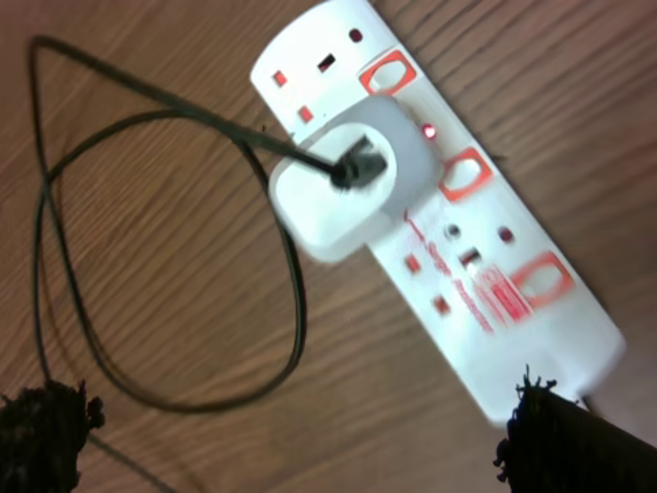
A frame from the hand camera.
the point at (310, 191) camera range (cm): 18.2
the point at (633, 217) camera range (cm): 19.3
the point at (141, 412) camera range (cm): 31.7
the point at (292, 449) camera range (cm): 27.4
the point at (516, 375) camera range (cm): 19.5
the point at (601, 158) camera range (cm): 19.4
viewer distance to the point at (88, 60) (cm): 28.6
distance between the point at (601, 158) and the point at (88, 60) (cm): 30.5
